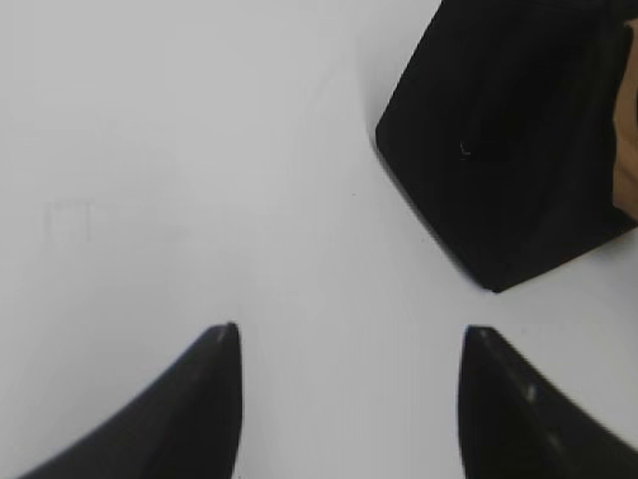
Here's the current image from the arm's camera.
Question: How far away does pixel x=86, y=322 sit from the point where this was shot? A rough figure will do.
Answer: It's roughly 36 cm from the lens.

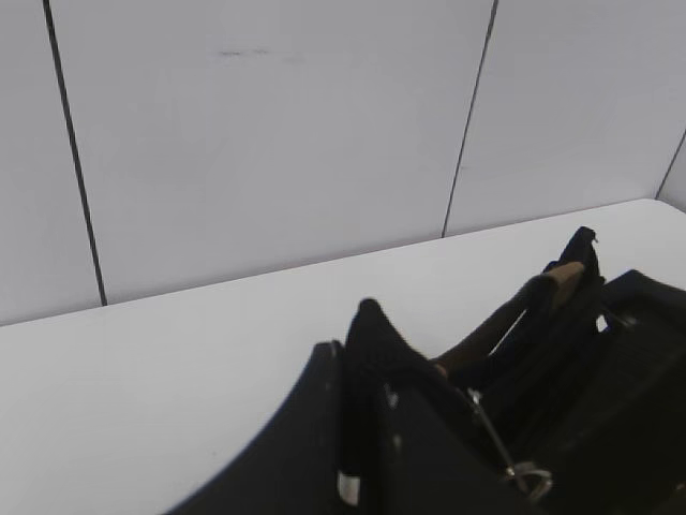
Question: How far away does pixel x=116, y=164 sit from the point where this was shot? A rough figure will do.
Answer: It's roughly 40 cm from the lens.

